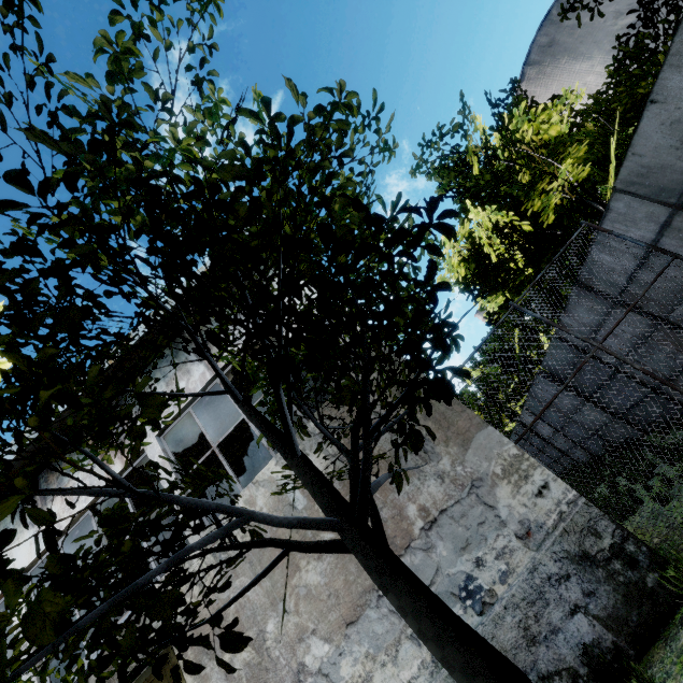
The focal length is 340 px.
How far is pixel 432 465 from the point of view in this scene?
5717mm

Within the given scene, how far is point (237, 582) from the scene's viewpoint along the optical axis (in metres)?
5.99

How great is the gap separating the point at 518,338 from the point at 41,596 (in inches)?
926

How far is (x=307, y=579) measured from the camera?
5.64 metres

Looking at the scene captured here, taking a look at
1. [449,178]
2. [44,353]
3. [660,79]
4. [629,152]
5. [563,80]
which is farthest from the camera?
[563,80]

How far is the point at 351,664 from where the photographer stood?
16.3ft

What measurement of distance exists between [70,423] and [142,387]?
2554 millimetres

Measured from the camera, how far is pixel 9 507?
1.72 metres

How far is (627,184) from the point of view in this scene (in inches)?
219

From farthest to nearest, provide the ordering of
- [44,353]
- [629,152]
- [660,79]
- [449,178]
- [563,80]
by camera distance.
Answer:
[563,80] → [449,178] → [629,152] → [660,79] → [44,353]

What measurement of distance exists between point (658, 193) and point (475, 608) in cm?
675

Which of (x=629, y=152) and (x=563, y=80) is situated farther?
(x=563, y=80)

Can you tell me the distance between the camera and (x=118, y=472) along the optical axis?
310 inches

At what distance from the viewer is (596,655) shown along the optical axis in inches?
166

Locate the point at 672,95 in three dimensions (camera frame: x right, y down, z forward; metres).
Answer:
(4.17, -3.10, 4.34)

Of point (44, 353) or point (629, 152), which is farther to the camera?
point (629, 152)

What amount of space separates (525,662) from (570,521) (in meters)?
1.84

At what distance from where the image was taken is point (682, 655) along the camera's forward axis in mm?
3610

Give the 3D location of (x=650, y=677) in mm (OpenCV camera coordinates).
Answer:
(3372, 3668, 3774)

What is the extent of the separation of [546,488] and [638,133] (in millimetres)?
5273

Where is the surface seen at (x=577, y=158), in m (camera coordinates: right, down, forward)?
(6.14, -4.77, 8.99)

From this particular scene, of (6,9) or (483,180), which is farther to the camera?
(483,180)

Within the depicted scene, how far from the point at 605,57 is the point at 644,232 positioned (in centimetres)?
8071
